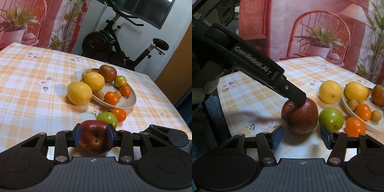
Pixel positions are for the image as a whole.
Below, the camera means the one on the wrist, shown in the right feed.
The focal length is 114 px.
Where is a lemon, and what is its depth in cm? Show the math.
Pixel: (330, 92)
Opposite edges: (318, 92), (342, 92)
Span in pixels = 342 - 318 = 24 px
Actual span ≈ 5.4 cm
Depth = focal length × actual span / span in pixels = 114 × 5.4 / 24 = 25.7 cm
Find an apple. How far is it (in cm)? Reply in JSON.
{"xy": [301, 117], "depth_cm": 15.0}
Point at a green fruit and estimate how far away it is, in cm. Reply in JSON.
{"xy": [331, 117], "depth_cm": 15.9}
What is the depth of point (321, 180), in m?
0.042
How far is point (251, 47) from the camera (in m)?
0.073
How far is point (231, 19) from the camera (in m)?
0.115
